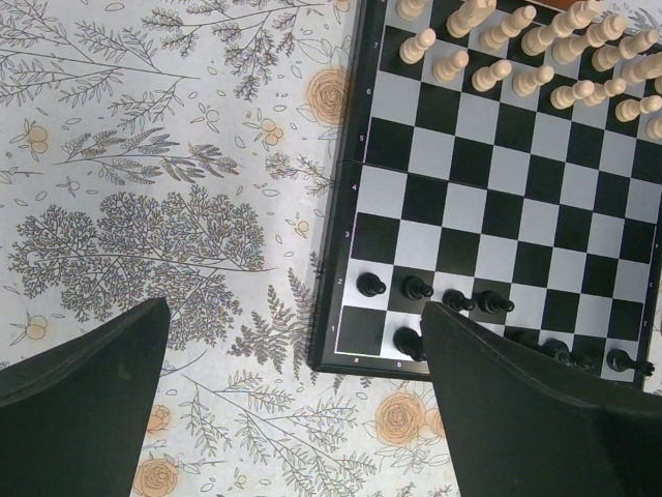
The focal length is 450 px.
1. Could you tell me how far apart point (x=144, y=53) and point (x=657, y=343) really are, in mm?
roughly 465 millimetres
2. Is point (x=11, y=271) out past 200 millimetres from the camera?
yes
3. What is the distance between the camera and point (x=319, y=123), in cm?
roughly 30.7 centimetres
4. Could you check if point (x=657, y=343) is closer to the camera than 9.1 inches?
no
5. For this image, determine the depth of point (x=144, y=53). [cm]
roughly 27.4 centimetres
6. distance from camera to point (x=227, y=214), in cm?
roughly 29.1 centimetres
